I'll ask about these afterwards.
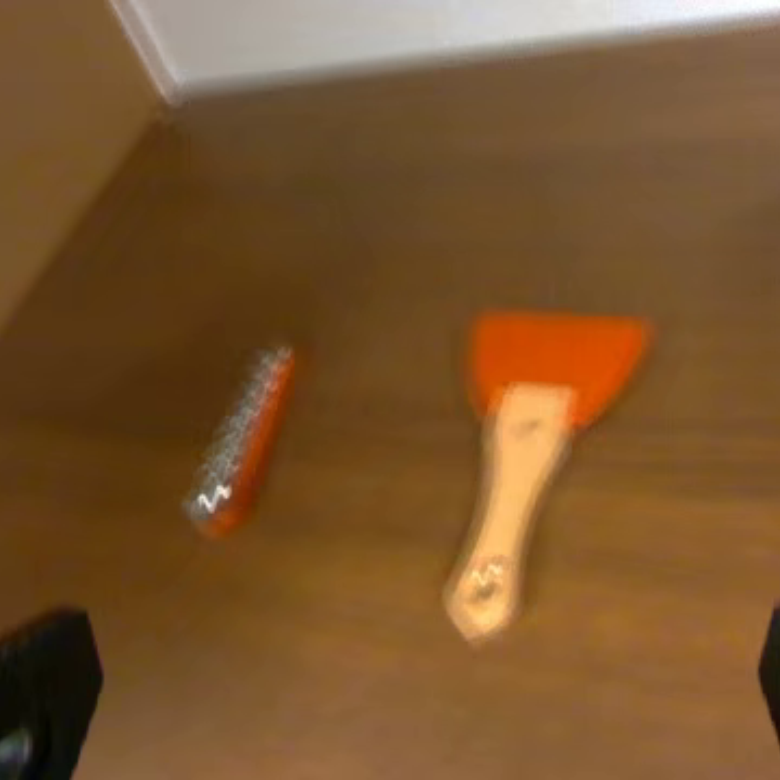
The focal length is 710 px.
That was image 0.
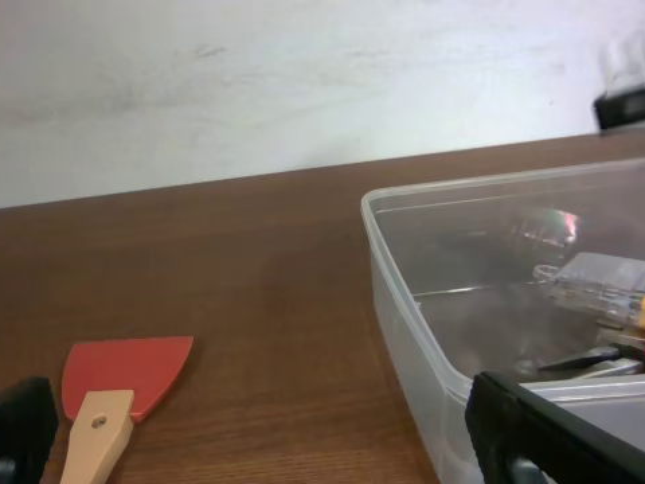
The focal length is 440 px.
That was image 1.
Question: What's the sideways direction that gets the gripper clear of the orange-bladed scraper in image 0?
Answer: Left

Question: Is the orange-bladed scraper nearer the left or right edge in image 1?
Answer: Left

